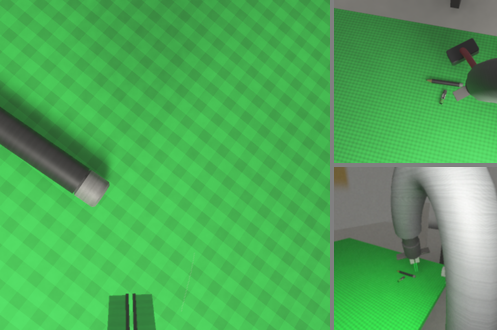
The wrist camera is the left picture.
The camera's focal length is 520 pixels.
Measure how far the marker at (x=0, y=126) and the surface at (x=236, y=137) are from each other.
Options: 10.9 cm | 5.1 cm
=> 10.9 cm
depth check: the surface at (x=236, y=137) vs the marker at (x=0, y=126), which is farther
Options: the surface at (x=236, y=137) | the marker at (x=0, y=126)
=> the surface at (x=236, y=137)
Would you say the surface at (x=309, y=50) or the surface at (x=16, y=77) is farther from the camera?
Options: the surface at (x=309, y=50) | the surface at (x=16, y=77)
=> the surface at (x=309, y=50)
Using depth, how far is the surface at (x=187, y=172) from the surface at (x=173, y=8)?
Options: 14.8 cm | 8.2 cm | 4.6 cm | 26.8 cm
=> 8.2 cm
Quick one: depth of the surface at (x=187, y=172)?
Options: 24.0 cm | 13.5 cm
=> 24.0 cm
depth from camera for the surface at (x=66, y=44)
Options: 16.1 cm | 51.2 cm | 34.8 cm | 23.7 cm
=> 23.7 cm
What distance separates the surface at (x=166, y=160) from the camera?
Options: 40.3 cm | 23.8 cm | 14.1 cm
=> 23.8 cm
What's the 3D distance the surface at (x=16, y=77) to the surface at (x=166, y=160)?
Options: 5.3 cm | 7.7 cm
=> 7.7 cm
